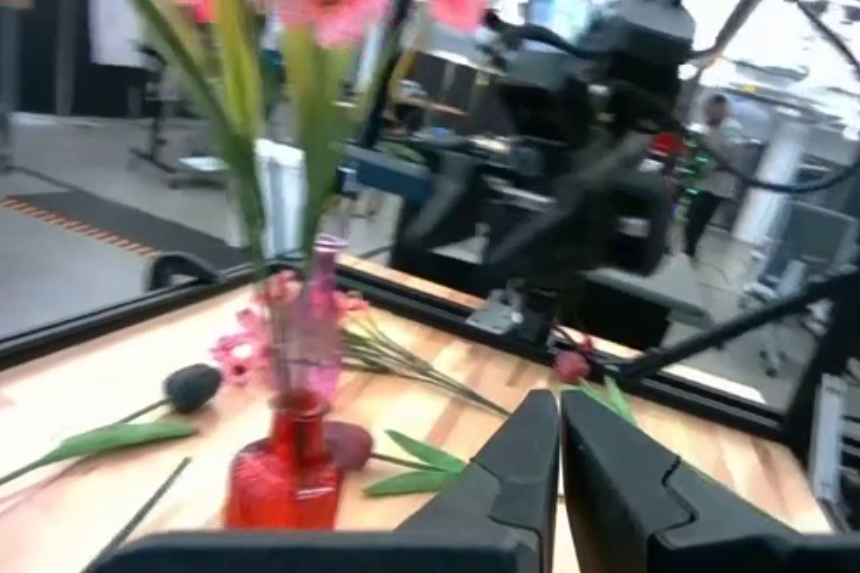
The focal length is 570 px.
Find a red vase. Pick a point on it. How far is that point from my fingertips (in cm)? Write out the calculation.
Where the fingertips would meet: pixel (560, 413), depth: about 11.0 cm
Red vase: pixel (287, 476), depth: about 28.3 cm
Forward = object depth - fingertip depth = 28.3 - 11.0 = 17.3 cm
Right of the fingertips: about -12.1 cm
Down from the fingertips: about 6.2 cm
Straight-line distance = sqrt(forward^2 + right^2 + down^2) = sqrt(17.3^2 + (-12.1)^2 + 6.2^2) = 22.0 cm
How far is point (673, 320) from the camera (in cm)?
102.6
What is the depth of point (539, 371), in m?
0.726
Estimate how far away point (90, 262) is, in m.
2.564
